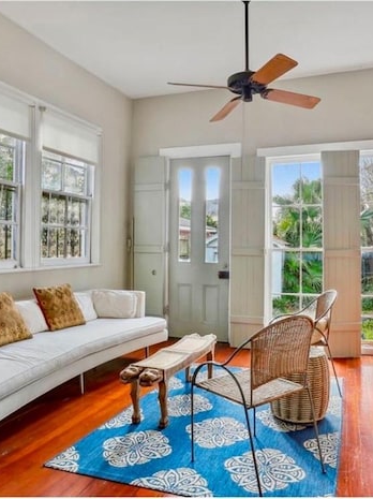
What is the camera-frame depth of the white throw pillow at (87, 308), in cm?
379.7
